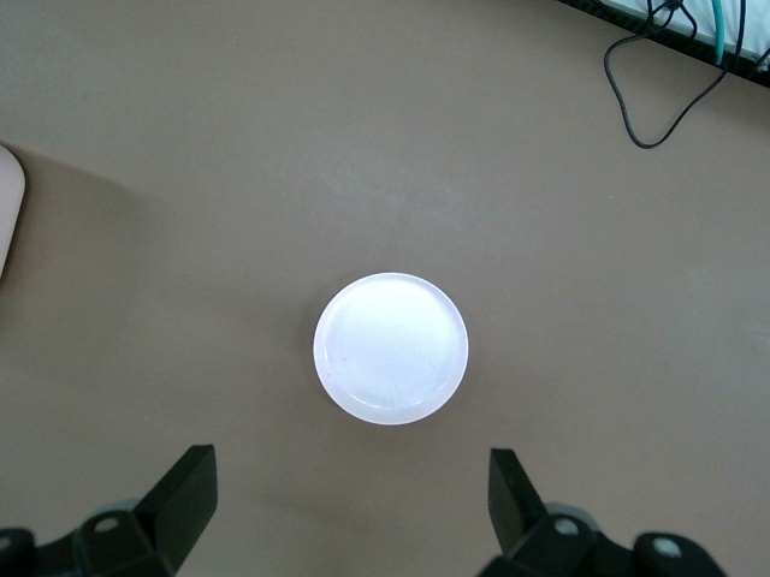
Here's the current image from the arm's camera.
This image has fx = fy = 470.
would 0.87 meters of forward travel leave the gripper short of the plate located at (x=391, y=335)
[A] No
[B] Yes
A
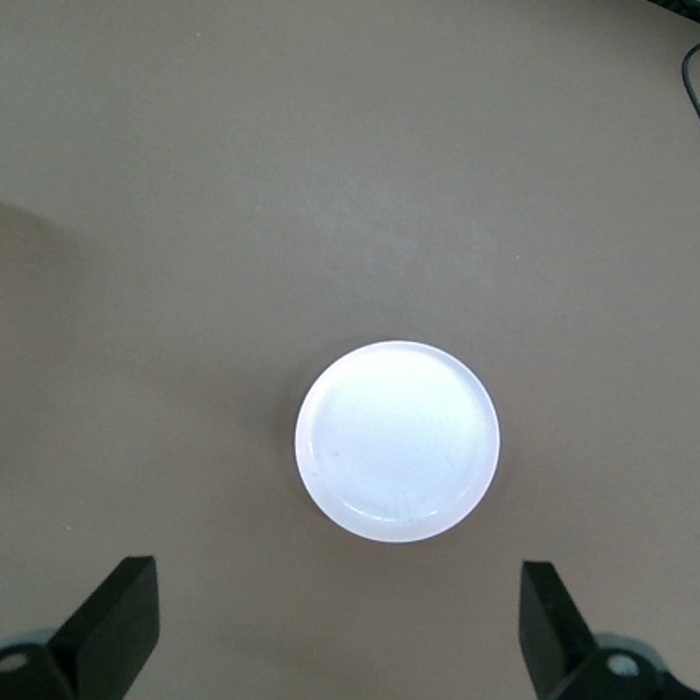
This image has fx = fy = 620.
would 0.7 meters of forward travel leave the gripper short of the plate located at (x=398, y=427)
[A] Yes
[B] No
B
